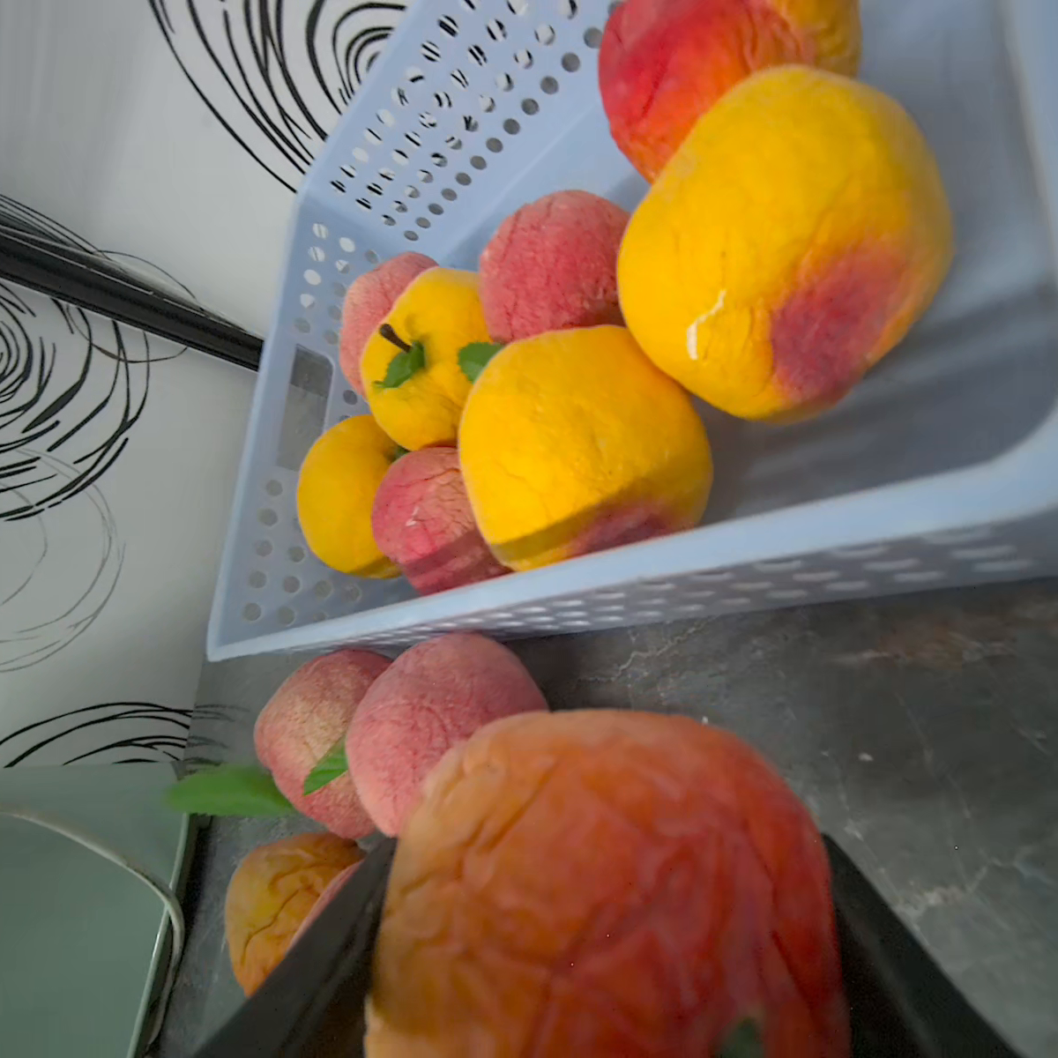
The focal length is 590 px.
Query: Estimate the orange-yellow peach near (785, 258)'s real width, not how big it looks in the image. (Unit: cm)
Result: 6.4 cm
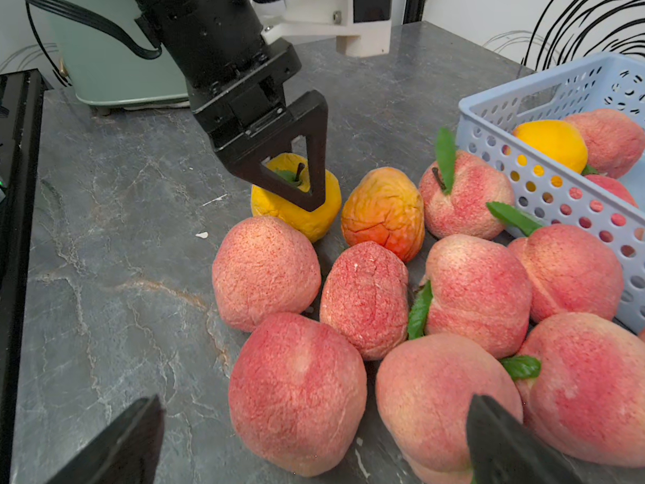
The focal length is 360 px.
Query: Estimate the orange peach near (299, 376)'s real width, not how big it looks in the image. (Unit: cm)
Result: 6.6 cm
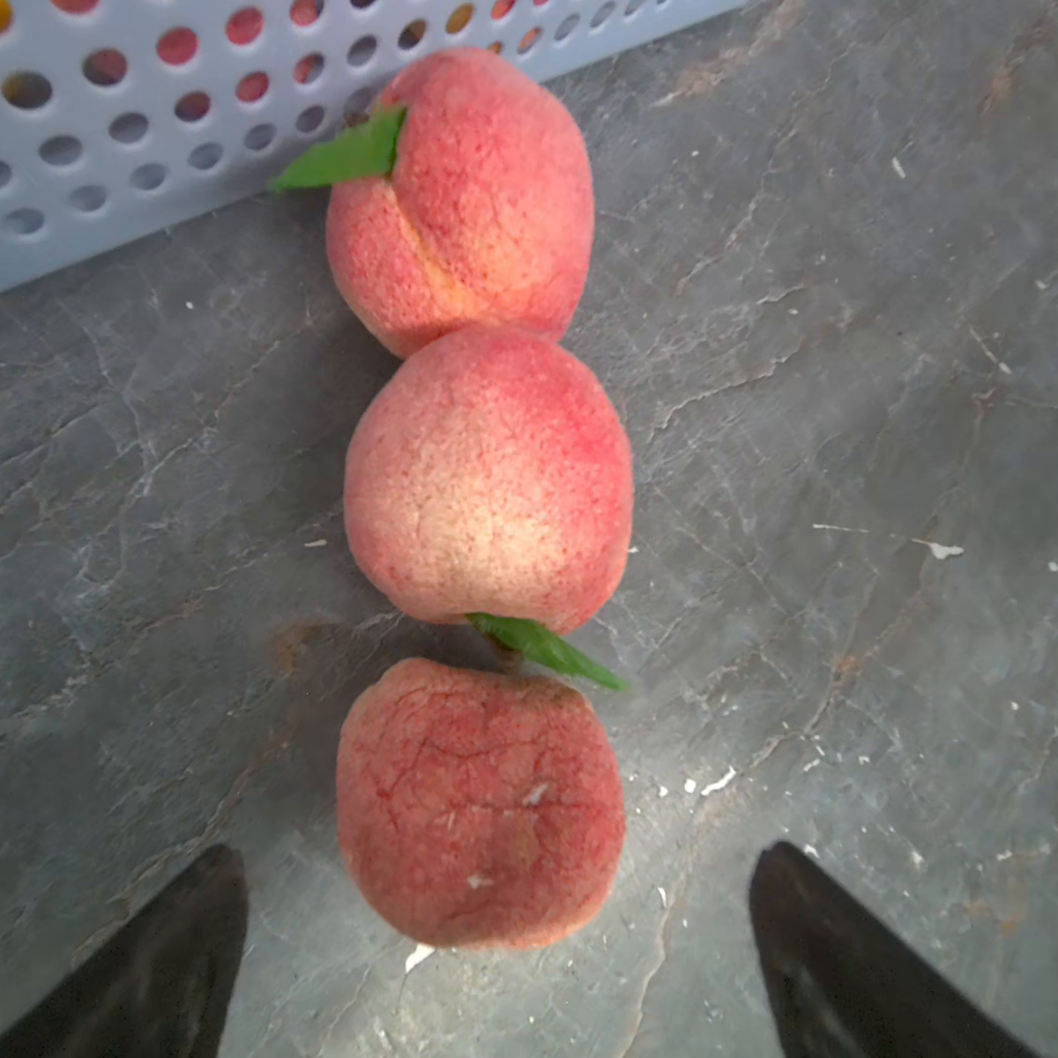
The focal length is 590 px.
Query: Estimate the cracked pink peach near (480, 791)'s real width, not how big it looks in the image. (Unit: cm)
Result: 6.3 cm
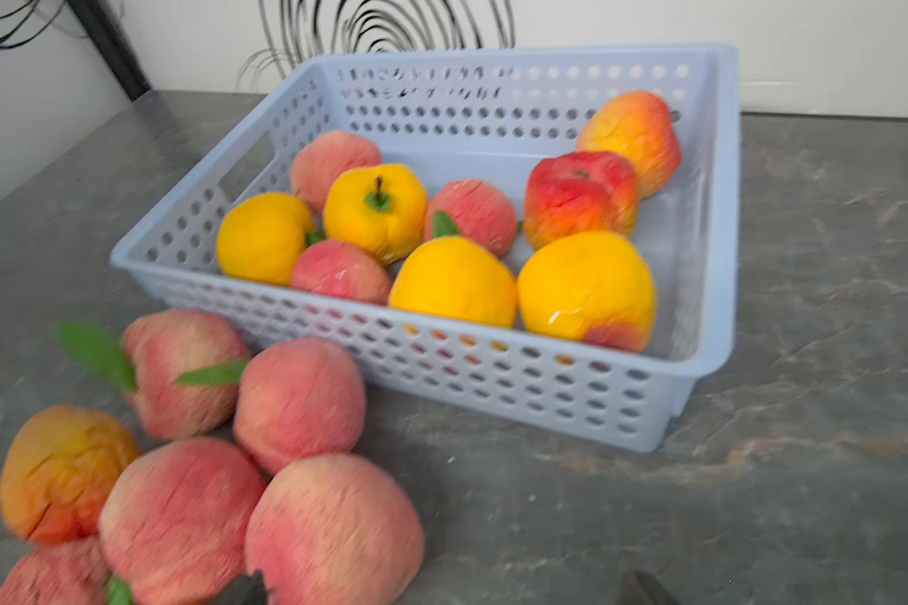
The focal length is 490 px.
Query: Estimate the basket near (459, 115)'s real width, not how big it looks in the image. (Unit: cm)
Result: 34.5 cm
